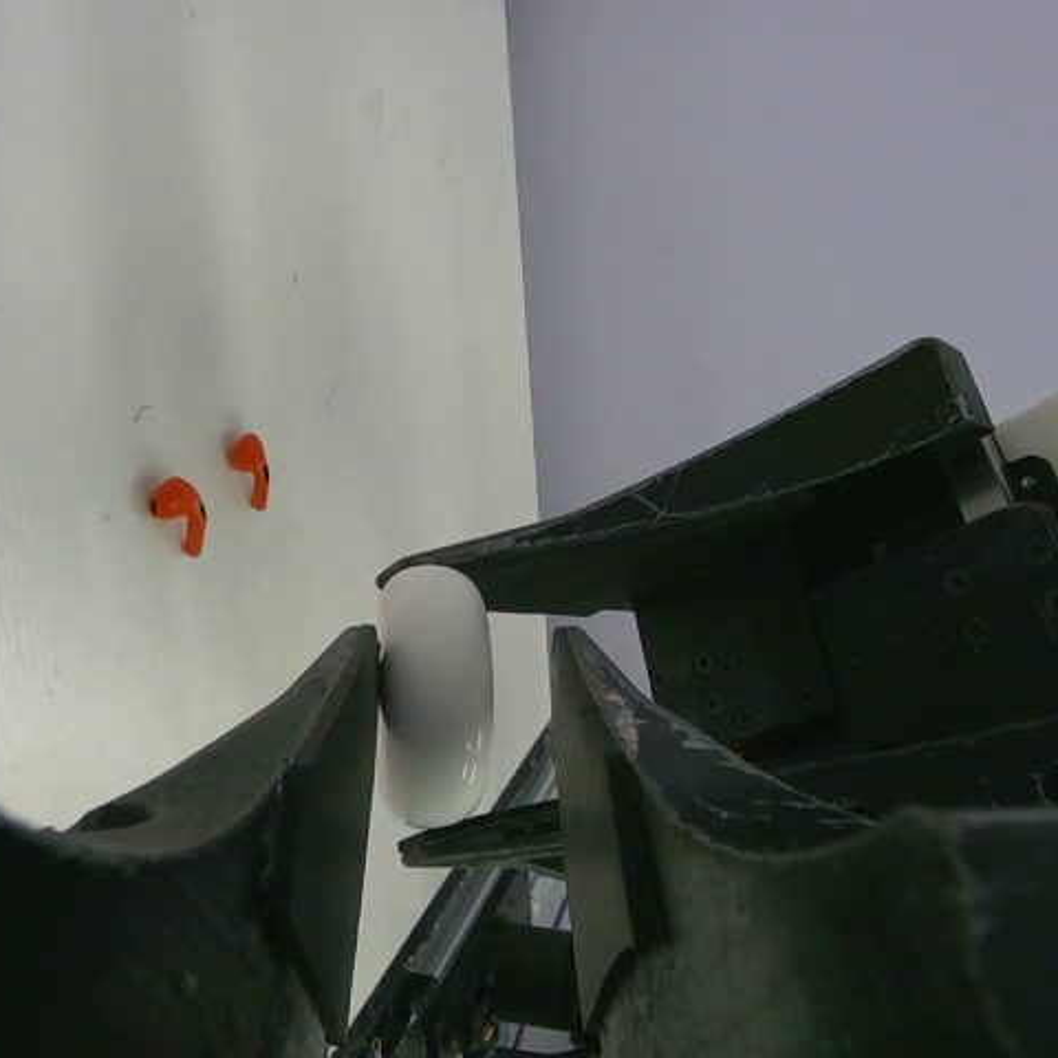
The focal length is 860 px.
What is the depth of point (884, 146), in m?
0.688
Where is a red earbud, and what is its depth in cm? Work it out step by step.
Position in the image: (177, 497)
Edges: (161, 486), (204, 537)
Size in pixels = √((204 - 161)² + (537 - 486)²) = 67 px
True size ≈ 2.4 cm
Depth = focal length · true size / size in pixels = 860 · 2.4 / 67 = 30.8 cm
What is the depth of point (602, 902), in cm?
9.0
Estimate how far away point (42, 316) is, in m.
0.251
